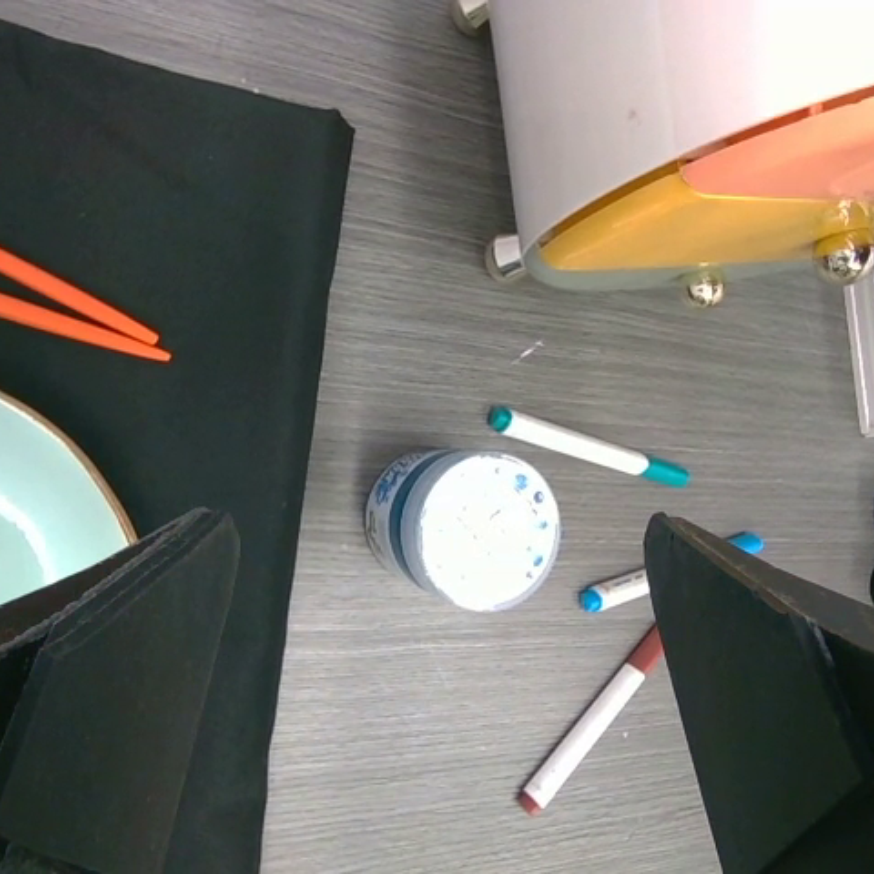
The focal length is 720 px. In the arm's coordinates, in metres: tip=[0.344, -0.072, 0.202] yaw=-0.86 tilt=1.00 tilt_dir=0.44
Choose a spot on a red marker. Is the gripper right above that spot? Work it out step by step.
Red marker: pixel (621, 687)
Spot straight below the gripper: (288, 508)
Error right in the picture ~ 0.179 m
Error up in the picture ~ -0.096 m
Picture right, in the arm's axes = (cos(yaw), sin(yaw)) = (cos(-0.86), sin(-0.86)) = (0.652, -0.758)
Picture up, in the arm's axes = (-sin(yaw), cos(yaw)) = (0.758, 0.652)
Move = error right * picture right + error up * picture up = 0.179 * (0.652, -0.758) + (-0.096) * (0.758, 0.652) = (0.044, -0.198) m
New position = tip + move = (0.344, -0.072) + (0.044, -0.198) = (0.388, -0.270) m
Length of the move = sqrt(0.044**2 + (-0.198)**2) = 0.203 m
Lined up (within 0.02 m)? 0.203 >= 0.02, so no
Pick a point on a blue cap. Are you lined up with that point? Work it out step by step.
Blue cap: pixel (589, 599)
Spot straight below the gripper: (288, 508)
Error right in the picture ~ 0.157 m
Error up in the picture ~ -0.049 m
Picture right, in the arm's axes = (cos(yaw), sin(yaw)) = (cos(-0.86), sin(-0.86)) = (0.652, -0.758)
Picture up, in the arm's axes = (-sin(yaw), cos(yaw)) = (0.758, 0.652)
Move = error right * picture right + error up * picture up = 0.157 * (0.652, -0.758) + (-0.049) * (0.758, 0.652) = (0.065, -0.151) m
New position = tip + move = (0.344, -0.072) + (0.065, -0.151) = (0.409, -0.223) m
Length of the move = sqrt(0.065**2 + (-0.151)**2) = 0.164 m
Lined up (within 0.02 m)? 0.164 >= 0.02, so no
